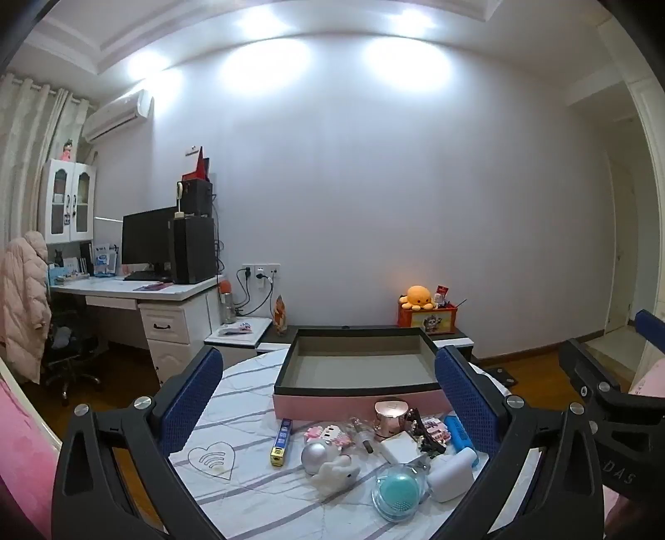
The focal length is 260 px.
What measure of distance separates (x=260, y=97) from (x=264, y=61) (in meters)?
0.356

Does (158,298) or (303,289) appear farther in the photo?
(303,289)

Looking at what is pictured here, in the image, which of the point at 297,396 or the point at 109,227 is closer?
the point at 297,396

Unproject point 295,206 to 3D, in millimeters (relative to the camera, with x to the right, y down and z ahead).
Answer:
(-188, -407, 1519)

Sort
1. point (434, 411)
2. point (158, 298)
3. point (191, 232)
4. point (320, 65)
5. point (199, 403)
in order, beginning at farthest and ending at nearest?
point (320, 65) → point (191, 232) → point (158, 298) → point (434, 411) → point (199, 403)

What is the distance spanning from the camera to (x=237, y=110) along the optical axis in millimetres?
1426

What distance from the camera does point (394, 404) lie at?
306 mm

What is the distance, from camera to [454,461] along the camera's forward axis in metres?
0.184

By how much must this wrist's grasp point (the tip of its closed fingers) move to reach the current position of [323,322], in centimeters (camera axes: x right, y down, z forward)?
(-1.9, 27.7, 148.1)

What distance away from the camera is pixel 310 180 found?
1.493 metres

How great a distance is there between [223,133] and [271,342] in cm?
138.7

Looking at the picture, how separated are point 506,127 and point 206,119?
88.16 inches

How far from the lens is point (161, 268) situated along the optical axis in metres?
1.458

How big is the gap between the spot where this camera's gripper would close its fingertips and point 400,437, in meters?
0.242

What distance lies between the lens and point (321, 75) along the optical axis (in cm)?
137.2

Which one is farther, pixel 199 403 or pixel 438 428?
pixel 438 428

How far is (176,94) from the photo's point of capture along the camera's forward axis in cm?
140.2

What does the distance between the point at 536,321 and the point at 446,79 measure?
2042mm

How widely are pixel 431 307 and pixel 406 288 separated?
0.247m

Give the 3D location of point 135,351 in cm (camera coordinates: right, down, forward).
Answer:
(-174.0, 71.1, 177.4)

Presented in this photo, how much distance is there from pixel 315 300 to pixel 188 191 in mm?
1008

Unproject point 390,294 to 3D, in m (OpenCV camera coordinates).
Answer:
(0.402, 0.131, 1.580)

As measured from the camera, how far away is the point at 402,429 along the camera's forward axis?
0.289 metres

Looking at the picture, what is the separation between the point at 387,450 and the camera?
0.251 m

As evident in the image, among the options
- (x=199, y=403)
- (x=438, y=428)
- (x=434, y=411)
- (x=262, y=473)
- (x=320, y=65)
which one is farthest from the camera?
(x=320, y=65)

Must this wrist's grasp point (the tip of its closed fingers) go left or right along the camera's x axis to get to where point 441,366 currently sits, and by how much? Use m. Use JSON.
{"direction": "right", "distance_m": 0.050}

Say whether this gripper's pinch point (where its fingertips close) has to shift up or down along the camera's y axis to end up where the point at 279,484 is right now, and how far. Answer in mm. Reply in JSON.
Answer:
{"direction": "down", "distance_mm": 201}
